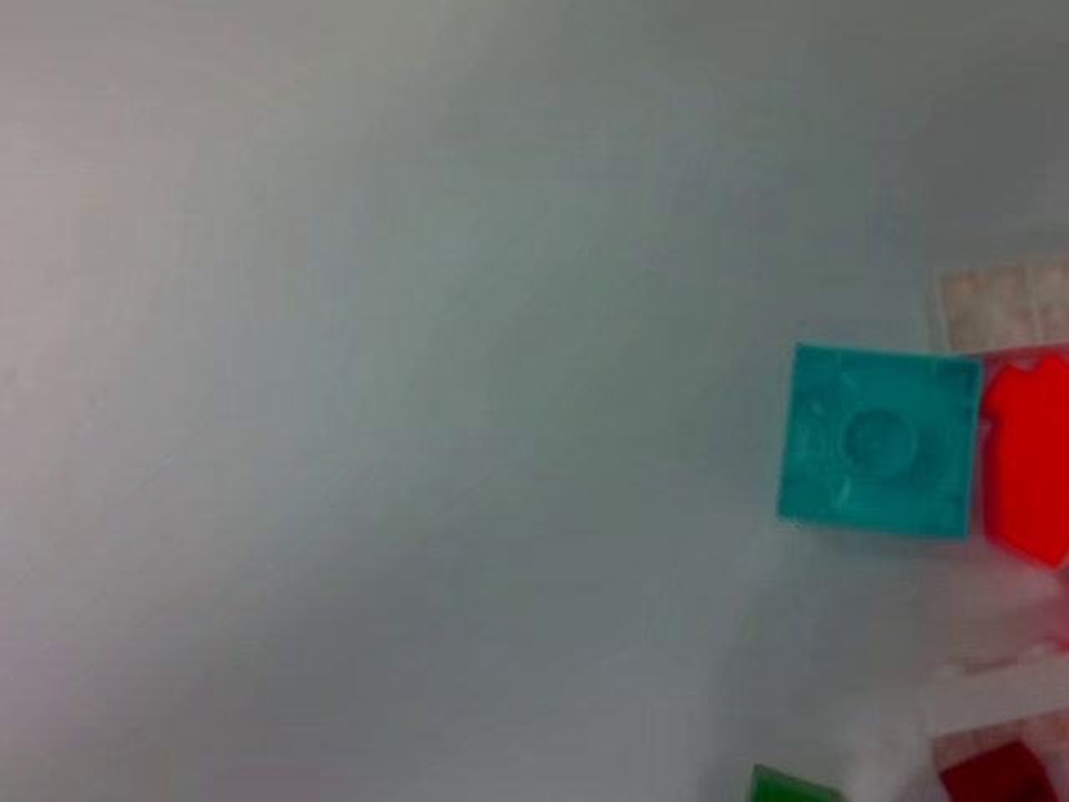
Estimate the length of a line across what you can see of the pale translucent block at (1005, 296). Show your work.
Physical size: about 1.6 cm
Endpoints: (1002, 264), (1012, 348)
Apparent size = sqrt((1012 - 1002)^2 + (348 - 264)^2) = 85 px
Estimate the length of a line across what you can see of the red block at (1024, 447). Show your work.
Physical size: about 3.3 cm
Endpoints: (1024, 365), (1024, 555)
Apparent size = 555 - 365 = 190 px
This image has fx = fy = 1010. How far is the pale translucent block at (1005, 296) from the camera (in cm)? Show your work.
Depth = focal length * physical size / apparent size = 1010 * 1.6 / 85 = 19.0 cm
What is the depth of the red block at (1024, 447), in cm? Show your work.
Depth = focal length * physical size / apparent size = 1010 * 3.3 / 190 = 17.5 cm
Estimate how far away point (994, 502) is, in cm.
17.6
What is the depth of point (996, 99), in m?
0.193
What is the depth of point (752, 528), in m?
0.191
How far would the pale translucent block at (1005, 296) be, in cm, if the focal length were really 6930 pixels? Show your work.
Depth = focal length * physical size / apparent size = 6930 * 1.6 / 85 = 130.4 cm
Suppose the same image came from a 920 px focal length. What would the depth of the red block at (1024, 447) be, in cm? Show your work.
Depth = focal length * physical size / apparent size = 920 * 3.3 / 190 = 16.0 cm
